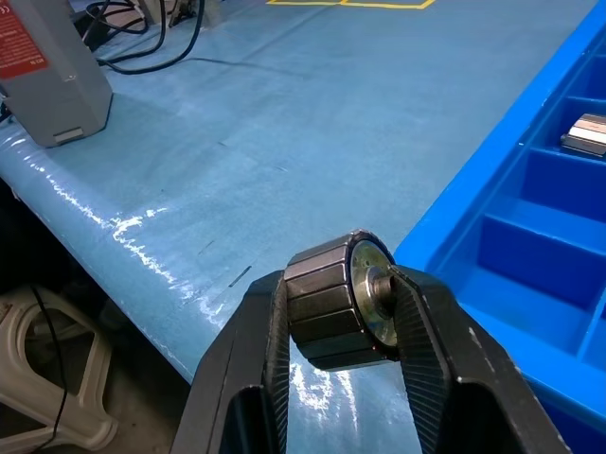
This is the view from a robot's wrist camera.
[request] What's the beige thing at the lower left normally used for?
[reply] It looks like a plastic stool, normally used for sitting on.
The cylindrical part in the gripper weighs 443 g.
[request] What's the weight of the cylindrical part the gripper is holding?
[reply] It weighs 443 g.
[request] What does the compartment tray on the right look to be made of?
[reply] It looks like it's made of blue plastic.
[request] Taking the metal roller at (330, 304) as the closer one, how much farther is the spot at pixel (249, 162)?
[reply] Something like 8.3 in.
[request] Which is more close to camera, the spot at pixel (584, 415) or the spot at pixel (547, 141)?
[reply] The spot at pixel (584, 415), I think.
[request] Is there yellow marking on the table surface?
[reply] Yes, near the top edge.
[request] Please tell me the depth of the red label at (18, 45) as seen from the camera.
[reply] Estimated at 12.5 in.
